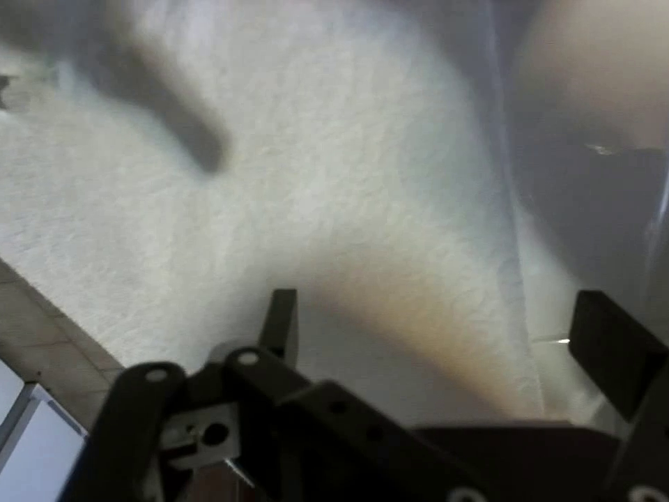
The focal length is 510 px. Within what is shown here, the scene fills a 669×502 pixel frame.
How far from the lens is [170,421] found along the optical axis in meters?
0.10

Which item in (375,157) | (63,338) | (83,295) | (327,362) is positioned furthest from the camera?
(63,338)

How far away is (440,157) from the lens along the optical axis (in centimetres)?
16.6

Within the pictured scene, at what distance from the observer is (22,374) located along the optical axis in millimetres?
1831

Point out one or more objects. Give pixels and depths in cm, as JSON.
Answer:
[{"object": "thin white paper tissue", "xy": [334, 188], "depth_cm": 17.7}]

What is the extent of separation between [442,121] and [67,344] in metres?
1.82

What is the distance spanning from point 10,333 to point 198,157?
182.9 centimetres

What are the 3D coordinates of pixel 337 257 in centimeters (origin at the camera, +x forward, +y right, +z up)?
(20.1, 0.1, -0.3)

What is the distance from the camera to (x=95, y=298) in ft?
0.66

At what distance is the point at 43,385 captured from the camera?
6.160ft

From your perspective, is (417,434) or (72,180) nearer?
(417,434)

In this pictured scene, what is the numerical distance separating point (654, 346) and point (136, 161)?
161 millimetres

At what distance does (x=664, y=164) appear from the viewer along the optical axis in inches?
6.65

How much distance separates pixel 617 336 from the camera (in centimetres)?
13.3

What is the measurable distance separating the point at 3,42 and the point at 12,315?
1.74 meters

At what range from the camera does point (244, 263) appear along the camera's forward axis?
20.7 centimetres

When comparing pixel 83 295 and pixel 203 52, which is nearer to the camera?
pixel 203 52

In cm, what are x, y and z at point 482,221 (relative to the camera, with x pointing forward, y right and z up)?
(18.4, 5.3, 1.1)
